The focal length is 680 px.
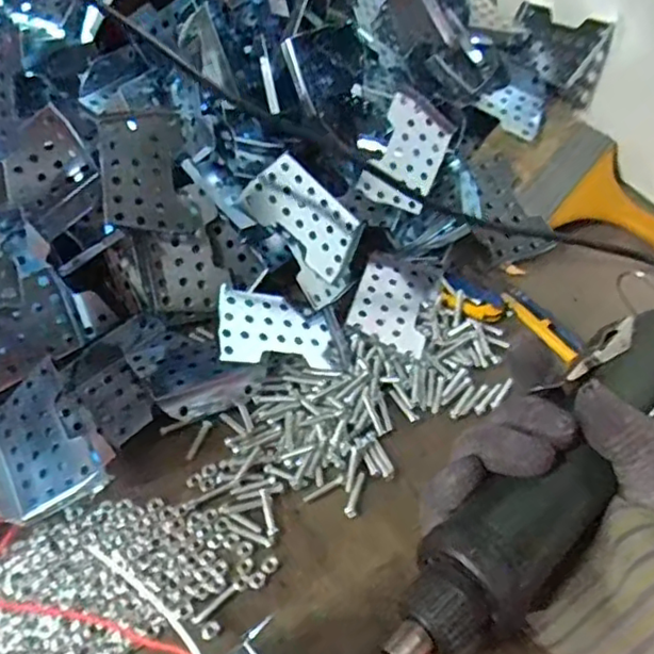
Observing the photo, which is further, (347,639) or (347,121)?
(347,121)

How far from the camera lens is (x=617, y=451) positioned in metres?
0.261

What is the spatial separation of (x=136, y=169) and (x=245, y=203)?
0.059 metres

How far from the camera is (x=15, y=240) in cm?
34.5

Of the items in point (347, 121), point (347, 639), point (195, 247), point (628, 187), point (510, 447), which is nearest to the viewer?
point (510, 447)

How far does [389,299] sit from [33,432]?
0.193m

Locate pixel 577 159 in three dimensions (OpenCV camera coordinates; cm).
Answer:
(16.1, -10.8, 43.5)

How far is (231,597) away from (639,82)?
372 mm

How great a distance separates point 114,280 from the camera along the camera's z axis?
36.3cm

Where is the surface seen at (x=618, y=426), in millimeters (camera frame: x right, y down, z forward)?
(112, 38, 261)

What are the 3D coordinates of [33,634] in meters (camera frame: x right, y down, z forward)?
(-0.119, 0.124, 0.274)

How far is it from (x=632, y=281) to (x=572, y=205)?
10.1 centimetres

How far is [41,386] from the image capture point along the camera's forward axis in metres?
0.324

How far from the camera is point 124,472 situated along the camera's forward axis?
1.065 ft

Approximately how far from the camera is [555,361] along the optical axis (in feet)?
1.210

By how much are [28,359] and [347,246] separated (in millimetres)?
178

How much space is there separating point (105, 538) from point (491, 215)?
283mm

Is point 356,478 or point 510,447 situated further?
point 356,478

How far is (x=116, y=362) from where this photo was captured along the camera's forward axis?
13.62 inches

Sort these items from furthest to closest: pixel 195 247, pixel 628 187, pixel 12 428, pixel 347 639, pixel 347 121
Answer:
pixel 628 187 → pixel 347 121 → pixel 195 247 → pixel 12 428 → pixel 347 639

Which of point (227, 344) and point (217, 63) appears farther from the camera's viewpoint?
point (217, 63)

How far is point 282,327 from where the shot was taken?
13.91 inches

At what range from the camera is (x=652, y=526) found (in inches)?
10.04
